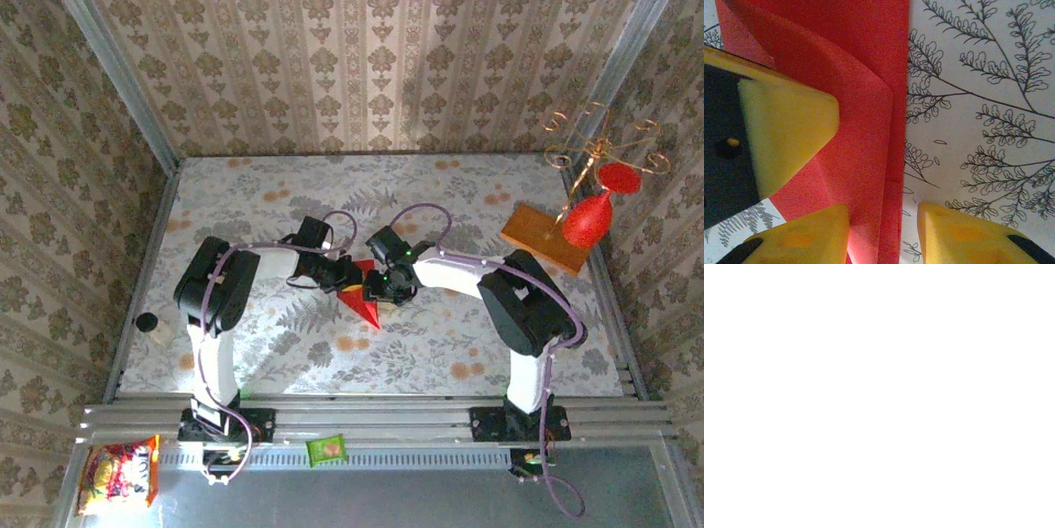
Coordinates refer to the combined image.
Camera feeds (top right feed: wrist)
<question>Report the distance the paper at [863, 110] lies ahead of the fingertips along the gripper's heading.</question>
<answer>14 mm</answer>
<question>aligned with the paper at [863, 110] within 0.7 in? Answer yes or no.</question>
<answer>no</answer>
